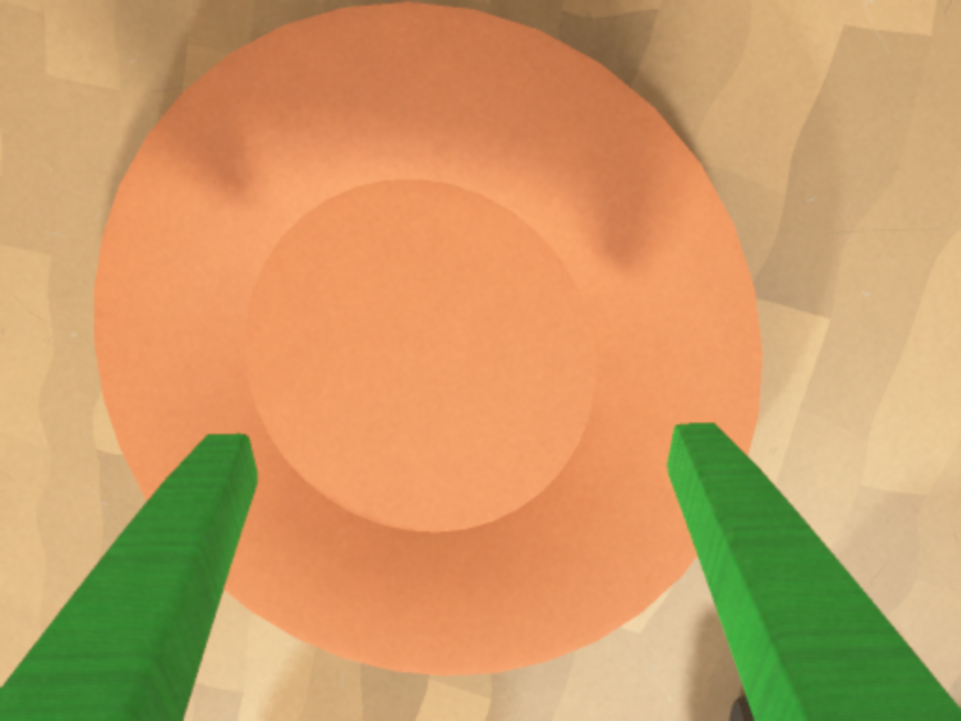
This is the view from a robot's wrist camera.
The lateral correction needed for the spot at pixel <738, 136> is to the right.
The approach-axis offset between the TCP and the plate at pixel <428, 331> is 5.6 centimeters.
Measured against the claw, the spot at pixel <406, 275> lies left.
